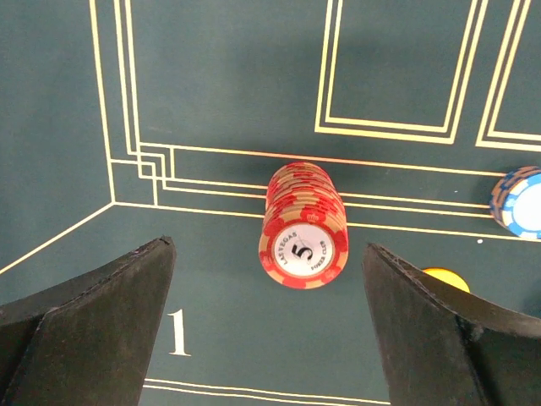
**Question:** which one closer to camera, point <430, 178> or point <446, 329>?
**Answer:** Point <446, 329>.

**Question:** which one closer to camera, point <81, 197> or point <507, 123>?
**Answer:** Point <507, 123>.

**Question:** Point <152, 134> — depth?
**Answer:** About 21.6 cm.

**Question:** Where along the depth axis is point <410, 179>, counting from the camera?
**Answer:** About 21.4 cm.

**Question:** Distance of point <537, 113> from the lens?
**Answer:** About 19.5 cm.

